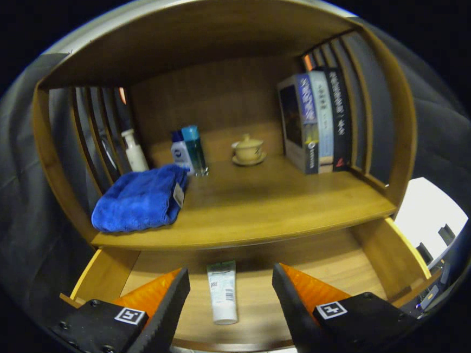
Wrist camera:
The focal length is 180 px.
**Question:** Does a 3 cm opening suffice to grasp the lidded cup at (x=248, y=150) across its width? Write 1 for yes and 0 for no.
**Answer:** 0

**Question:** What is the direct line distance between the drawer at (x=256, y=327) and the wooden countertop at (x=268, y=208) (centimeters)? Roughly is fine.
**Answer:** approximately 23 cm

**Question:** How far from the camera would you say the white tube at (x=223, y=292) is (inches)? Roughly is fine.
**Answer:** approximately 10 in

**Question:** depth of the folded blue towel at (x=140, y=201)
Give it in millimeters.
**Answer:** approximately 273 mm

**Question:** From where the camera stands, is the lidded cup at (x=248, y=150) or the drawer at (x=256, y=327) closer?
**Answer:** the drawer

